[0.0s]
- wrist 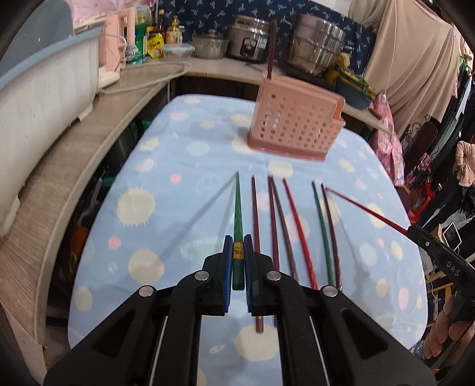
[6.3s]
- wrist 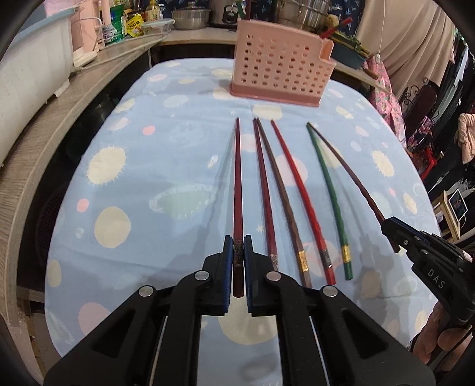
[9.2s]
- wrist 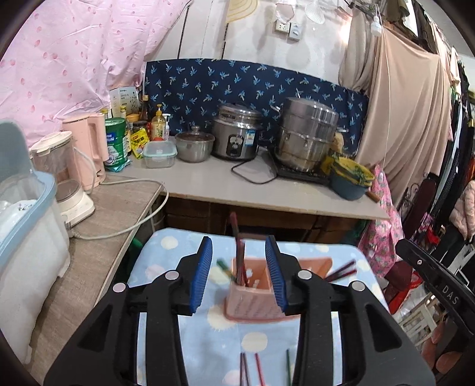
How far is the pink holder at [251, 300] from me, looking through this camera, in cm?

25.1

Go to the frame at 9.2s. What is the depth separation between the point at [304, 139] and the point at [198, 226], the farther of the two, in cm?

11.0

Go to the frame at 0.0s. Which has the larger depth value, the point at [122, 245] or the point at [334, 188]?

point at [334, 188]

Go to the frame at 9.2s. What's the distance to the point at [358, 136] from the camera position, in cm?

95.4

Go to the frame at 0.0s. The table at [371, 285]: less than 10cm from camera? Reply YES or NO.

NO.

